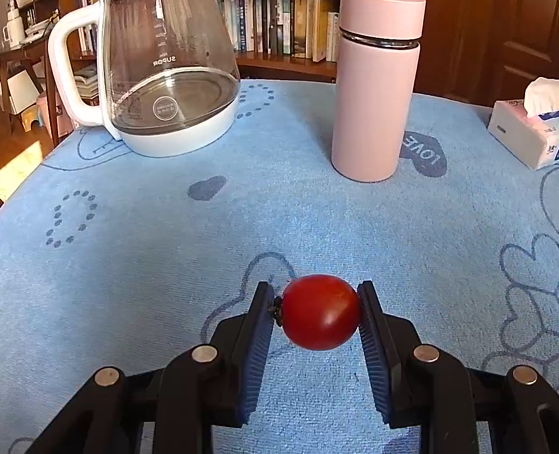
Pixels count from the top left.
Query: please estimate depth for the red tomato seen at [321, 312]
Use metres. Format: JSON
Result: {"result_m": 0.111}
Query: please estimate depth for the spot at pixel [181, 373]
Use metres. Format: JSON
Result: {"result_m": 0.075}
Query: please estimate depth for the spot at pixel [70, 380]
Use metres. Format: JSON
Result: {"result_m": 0.166}
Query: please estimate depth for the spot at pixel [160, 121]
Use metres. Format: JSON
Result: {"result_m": 0.290}
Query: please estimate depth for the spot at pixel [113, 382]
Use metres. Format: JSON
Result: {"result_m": 0.069}
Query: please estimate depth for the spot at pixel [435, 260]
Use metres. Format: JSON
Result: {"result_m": 0.226}
